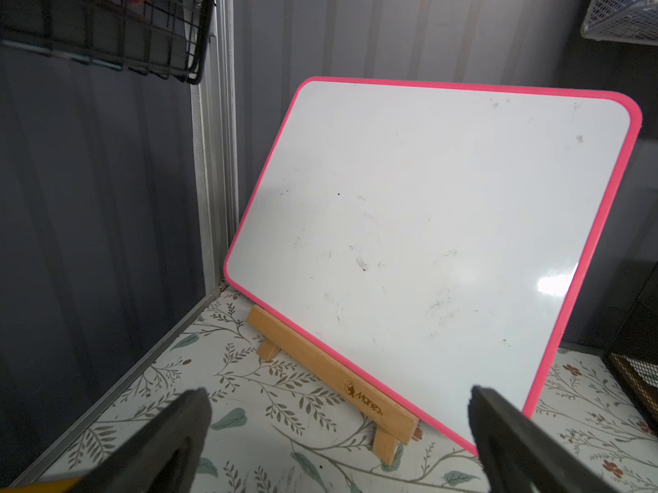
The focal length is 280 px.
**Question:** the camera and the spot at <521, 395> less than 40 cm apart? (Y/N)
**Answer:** Y

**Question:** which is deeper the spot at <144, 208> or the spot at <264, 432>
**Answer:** the spot at <144, 208>

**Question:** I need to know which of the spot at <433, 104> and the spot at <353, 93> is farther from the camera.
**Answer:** the spot at <353, 93>

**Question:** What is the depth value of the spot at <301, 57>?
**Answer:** ~37.1 cm

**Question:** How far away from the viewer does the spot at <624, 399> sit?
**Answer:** ~32.0 cm

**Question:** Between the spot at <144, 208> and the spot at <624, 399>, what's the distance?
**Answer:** ~59.9 cm

